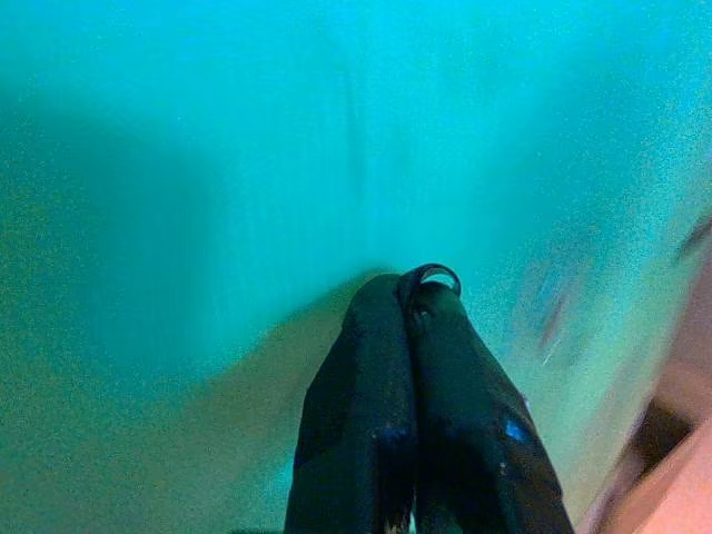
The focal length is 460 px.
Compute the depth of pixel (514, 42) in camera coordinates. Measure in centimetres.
roughly 10.0 centimetres
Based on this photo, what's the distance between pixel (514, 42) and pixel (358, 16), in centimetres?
roughly 4.4 centimetres
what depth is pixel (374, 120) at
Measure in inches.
roughly 3.3 inches
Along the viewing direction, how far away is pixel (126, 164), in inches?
roughly 2.5 inches
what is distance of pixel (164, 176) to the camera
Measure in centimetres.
roughly 6.6 centimetres
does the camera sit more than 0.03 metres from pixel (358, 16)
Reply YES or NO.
YES
